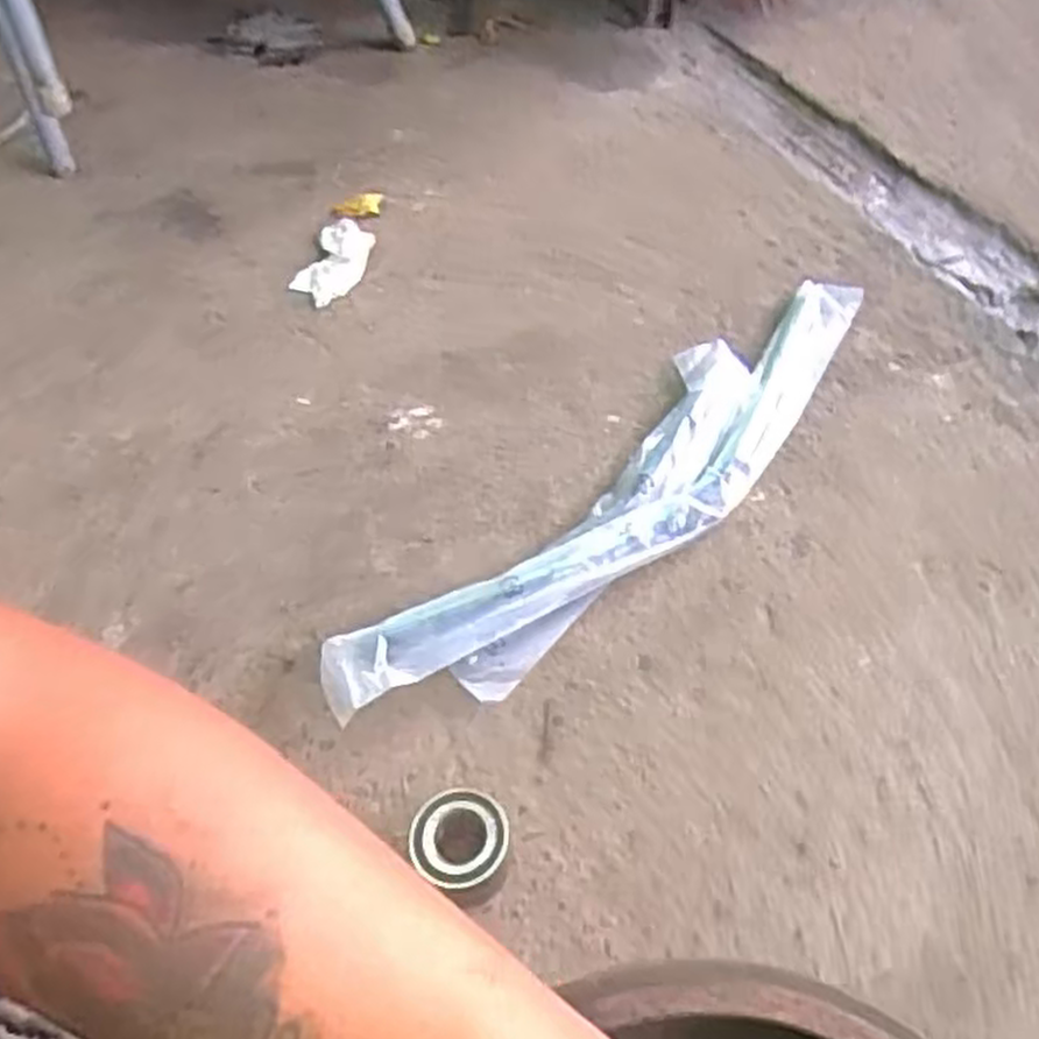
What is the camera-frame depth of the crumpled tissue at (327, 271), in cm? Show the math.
Opposite edges: (359, 225), (312, 305)
Actual span across the line of sight ≈ 8.8 cm
Apparent span = √((359 − 312)² + (305 − 225)²) = 93 px
Focal length ≈ 910 px
Distance from the camera = focal length × actual span / apparent span = 910 × 8.8 / 93 = 86.1 cm
